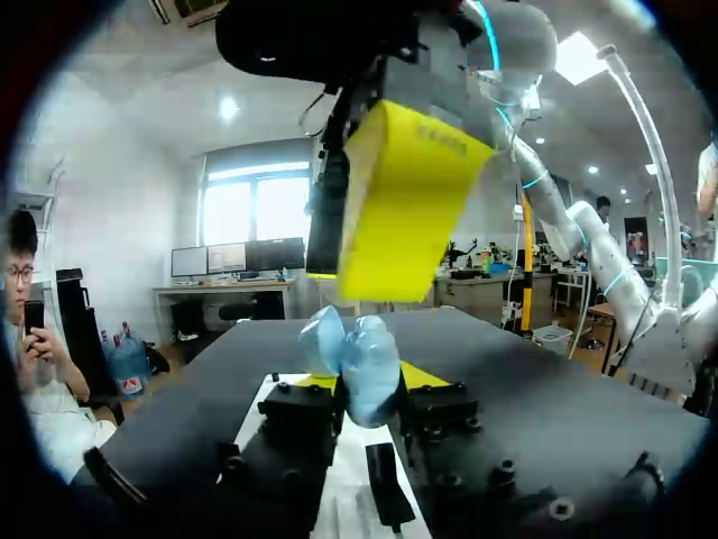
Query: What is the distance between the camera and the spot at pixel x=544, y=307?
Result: Approximately 1.70m
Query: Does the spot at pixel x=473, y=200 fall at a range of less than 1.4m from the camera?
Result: No
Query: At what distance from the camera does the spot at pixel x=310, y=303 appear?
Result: Approximately 2.54m
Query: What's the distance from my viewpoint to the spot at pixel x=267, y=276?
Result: Approximately 2.24m
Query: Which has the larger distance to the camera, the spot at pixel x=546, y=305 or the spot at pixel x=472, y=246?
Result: The spot at pixel x=472, y=246
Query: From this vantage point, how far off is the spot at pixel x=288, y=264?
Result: Approximately 2.37m
